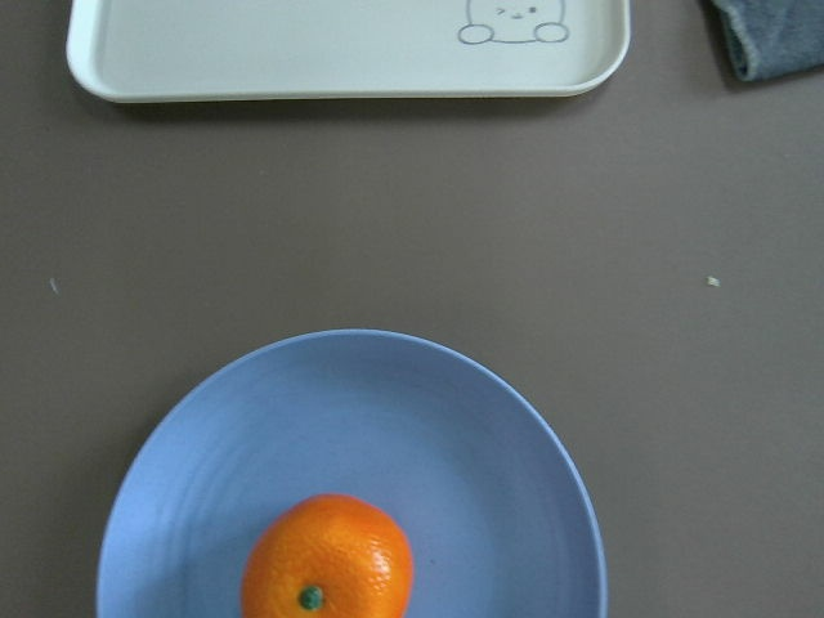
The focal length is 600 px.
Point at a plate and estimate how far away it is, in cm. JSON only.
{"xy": [388, 419], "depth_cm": 29.2}
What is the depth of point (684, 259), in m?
0.305
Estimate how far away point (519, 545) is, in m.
0.277
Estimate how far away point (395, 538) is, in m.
0.261
